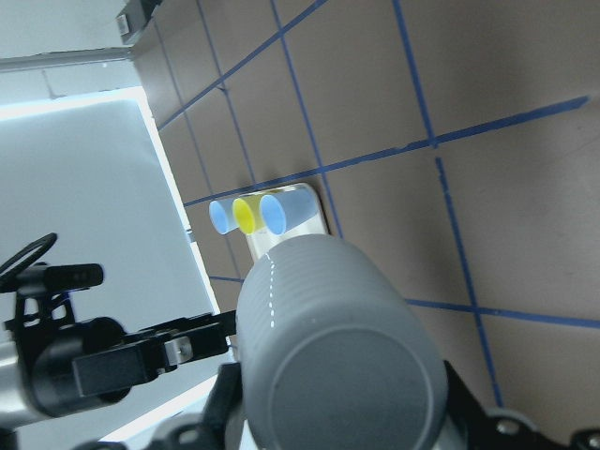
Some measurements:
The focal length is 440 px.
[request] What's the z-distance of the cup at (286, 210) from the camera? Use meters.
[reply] 0.753m
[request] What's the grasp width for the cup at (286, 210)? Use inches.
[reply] 2.6in
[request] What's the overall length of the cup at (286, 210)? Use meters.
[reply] 0.102m
